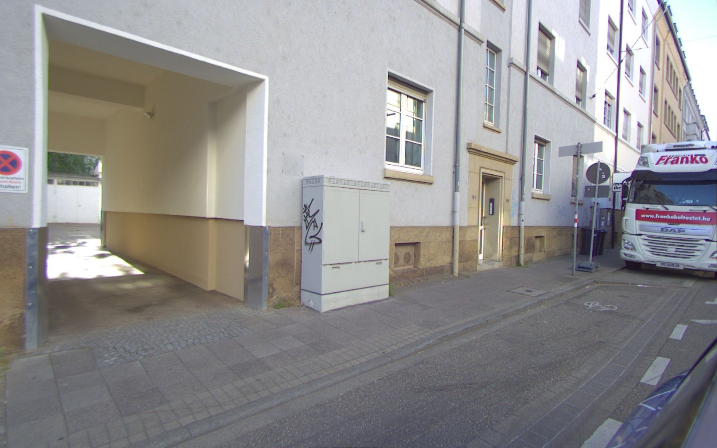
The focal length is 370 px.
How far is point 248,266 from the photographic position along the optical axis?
17.3 ft

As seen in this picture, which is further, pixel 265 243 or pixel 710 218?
pixel 710 218

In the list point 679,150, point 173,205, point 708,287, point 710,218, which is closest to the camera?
point 173,205

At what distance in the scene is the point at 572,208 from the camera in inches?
549

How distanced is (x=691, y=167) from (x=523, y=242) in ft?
15.3

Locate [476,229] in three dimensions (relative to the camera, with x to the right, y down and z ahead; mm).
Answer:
(2984, 222, 8993)

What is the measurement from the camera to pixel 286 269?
17.5ft

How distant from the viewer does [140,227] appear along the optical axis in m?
9.49

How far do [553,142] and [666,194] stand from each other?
3.41 metres

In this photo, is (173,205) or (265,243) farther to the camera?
(173,205)

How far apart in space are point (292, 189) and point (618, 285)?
24.6ft

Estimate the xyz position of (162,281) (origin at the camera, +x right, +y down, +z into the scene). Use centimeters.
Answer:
(-353, 109, 684)

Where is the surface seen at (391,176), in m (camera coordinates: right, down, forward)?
(0.70, -0.78, 6.87)

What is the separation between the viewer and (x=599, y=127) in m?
16.0

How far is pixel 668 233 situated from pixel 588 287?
4279 mm

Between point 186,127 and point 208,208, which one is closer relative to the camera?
point 208,208

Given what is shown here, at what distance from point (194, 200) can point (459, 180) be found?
5454mm

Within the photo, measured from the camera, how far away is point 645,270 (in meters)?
10.9

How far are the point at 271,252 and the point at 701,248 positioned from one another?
11.2 metres

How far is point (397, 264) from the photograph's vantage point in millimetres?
7263

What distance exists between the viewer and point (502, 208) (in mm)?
10031

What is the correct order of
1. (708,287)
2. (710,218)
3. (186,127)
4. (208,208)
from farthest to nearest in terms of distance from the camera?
(710,218), (708,287), (186,127), (208,208)

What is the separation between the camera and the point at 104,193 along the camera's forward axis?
12492 mm
